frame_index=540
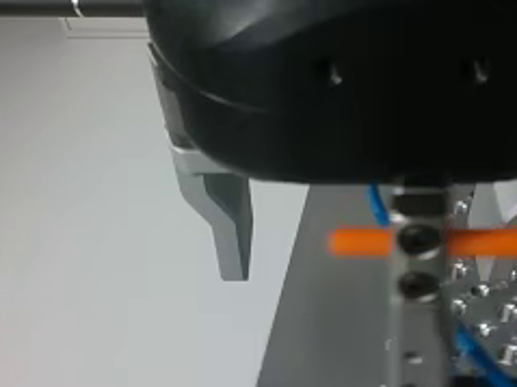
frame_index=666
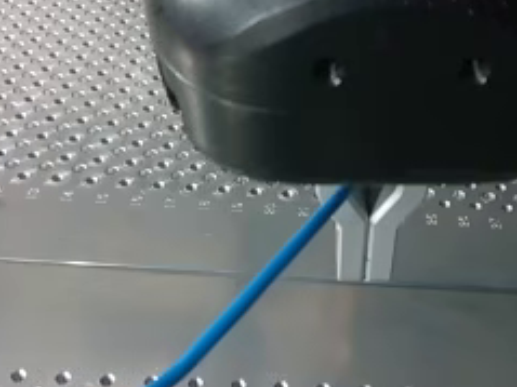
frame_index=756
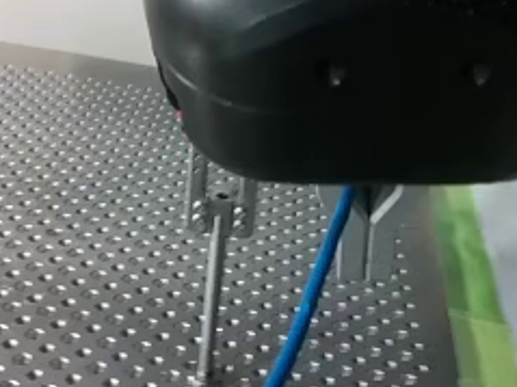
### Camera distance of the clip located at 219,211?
307 mm

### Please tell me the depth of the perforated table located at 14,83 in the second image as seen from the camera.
490 mm

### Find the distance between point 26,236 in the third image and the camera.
465 mm

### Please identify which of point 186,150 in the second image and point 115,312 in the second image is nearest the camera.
point 115,312 in the second image

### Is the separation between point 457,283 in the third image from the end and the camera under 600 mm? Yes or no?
yes

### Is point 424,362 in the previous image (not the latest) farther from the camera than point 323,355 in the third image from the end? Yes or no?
yes

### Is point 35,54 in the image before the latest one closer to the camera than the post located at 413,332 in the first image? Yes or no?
no

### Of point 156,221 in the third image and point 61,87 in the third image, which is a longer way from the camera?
point 61,87 in the third image

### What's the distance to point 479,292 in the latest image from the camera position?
471 mm

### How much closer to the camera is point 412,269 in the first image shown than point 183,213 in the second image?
324 mm

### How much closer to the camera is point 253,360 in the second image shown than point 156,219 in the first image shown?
981 mm

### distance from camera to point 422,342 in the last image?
417 mm

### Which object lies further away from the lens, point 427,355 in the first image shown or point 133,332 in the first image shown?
point 133,332 in the first image shown

